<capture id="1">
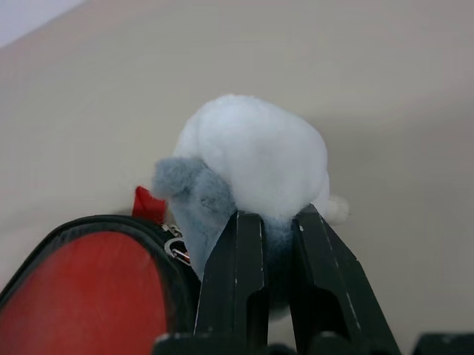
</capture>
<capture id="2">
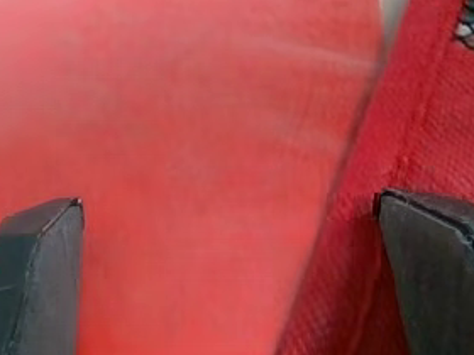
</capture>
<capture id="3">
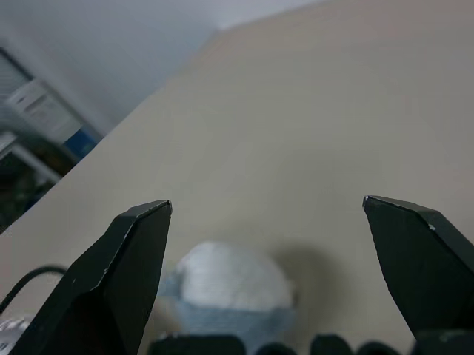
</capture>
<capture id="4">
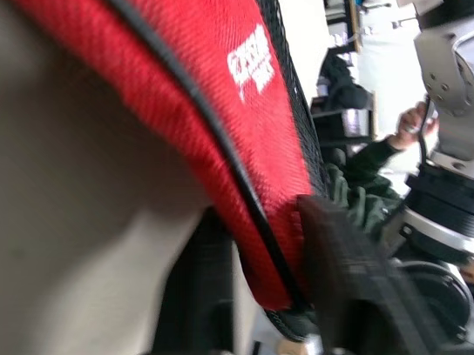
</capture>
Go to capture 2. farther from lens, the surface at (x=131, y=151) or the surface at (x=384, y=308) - The surface at (x=131, y=151)
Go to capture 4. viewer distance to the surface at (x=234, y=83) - 8 cm
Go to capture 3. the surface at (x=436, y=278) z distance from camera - 7 cm
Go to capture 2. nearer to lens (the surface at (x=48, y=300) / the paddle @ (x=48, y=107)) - The surface at (x=48, y=300)
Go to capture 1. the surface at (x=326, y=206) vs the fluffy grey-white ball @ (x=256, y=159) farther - The surface at (x=326, y=206)
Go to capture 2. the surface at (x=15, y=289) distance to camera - 7 cm
